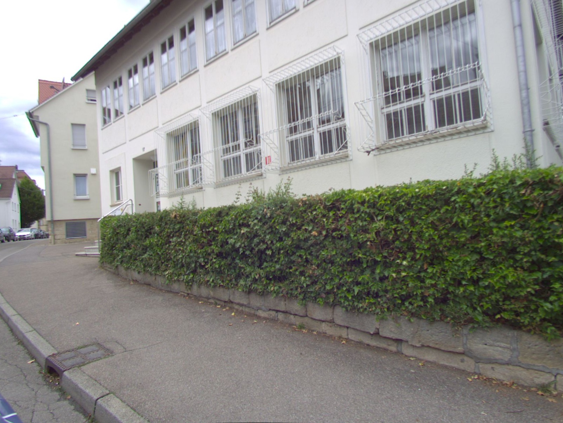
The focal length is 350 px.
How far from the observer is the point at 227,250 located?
15.8 ft

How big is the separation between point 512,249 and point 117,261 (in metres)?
6.91

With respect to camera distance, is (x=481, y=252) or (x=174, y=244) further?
(x=174, y=244)

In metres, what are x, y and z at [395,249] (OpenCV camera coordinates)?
(1.06, 0.35, 3.38)

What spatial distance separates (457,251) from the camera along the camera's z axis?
297 centimetres

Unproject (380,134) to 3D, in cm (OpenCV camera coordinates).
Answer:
(160, -122, 582)

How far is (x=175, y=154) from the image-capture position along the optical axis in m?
10.2

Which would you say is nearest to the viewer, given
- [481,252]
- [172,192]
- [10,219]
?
[481,252]

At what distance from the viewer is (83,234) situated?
19.9m

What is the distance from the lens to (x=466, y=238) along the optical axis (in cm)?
291

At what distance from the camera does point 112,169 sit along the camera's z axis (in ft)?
45.8

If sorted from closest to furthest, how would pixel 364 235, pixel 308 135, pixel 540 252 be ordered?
pixel 540 252 → pixel 364 235 → pixel 308 135

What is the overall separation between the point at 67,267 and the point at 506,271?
377 inches

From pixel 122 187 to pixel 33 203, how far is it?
189 feet

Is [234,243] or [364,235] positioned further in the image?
[234,243]

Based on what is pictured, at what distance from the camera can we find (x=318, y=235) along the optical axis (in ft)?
12.4

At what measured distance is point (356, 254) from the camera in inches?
139

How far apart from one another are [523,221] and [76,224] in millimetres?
21949

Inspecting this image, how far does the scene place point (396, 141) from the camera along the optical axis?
21.8 ft

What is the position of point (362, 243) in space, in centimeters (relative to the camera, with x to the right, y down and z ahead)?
(79, 31, 351)

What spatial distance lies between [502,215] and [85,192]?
21.9 metres

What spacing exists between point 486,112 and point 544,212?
146 inches

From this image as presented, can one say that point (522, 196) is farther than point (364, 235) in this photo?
No
